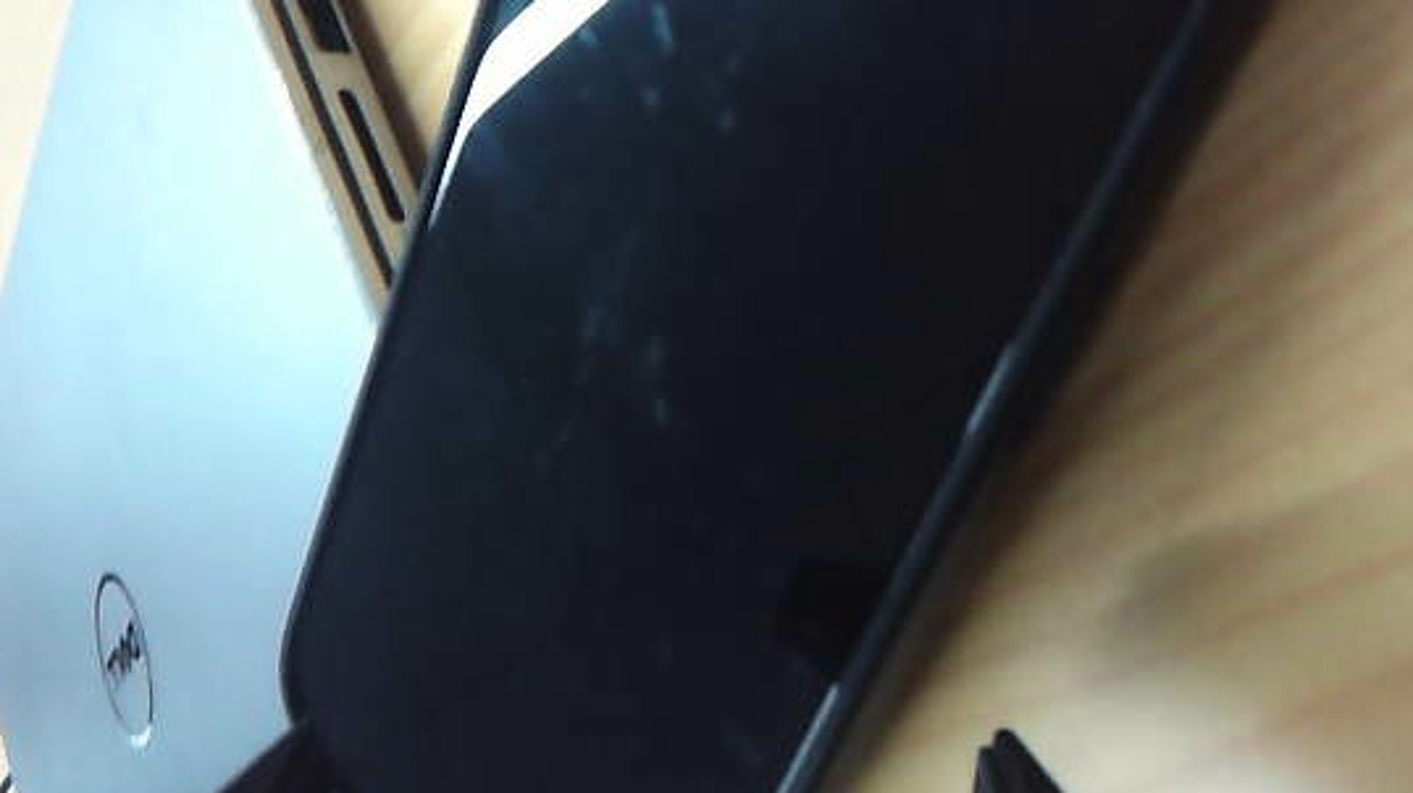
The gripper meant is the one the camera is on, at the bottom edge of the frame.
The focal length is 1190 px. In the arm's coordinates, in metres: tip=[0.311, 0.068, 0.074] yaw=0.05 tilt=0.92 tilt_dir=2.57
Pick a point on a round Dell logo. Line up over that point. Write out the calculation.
Round Dell logo: at (122, 649)
Spot straight below the gripper: (838, 709)
Gap right in the image: about -0.229 m
Gap up in the image: about -0.057 m (measured parallel to the ground, though from here the point appears above the landing spot)
Image right, in the arm's axes = (cos(yaw), sin(yaw)) = (cos(0.05), sin(0.05)) = (0.999, 0.050)
Image up, in the arm's axes = (-sin(yaw), cos(yaw)) = (-0.050, 0.999)
Move = gap right * image right + gap up * image up = -0.229 * (0.999, 0.050) + (-0.057) * (-0.050, 0.999) = (-0.226, -0.068) m
Goal = tip + move = (0.311, 0.068) + (-0.226, -0.068) = (0.085, 0.000) m
Length of the move = sqrt((-0.226)^2 + (-0.068)^2) = 0.236 m
Already lined up (within 0.02 m)? 0.236 >= 0.02, so no
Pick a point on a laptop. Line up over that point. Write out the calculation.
Laptop: at (221, 195)
Spot straight below the gripper: (838, 709)
Gap right in the image: about -0.143 m
Gap up in the image: about 0.048 m
Image right, in the arm's axes = (cos(yaw), sin(yaw)) = (cos(0.05), sin(0.05)) = (0.999, 0.050)
Image up, in the arm's axes = (-sin(yaw), cos(yaw)) = (-0.050, 0.999)
Move = gap right * image right + gap up * image up = -0.143 * (0.999, 0.050) + 0.048 * (-0.050, 0.999) = (-0.145, 0.041) m
Goal = tip + move = (0.311, 0.068) + (-0.145, 0.041) = (0.166, 0.109) m
Length of the move = sqrt((-0.145)^2 + 0.041^2) = 0.151 m
Already lined up (within 0.02 m)? 0.151 >= 0.02, so no
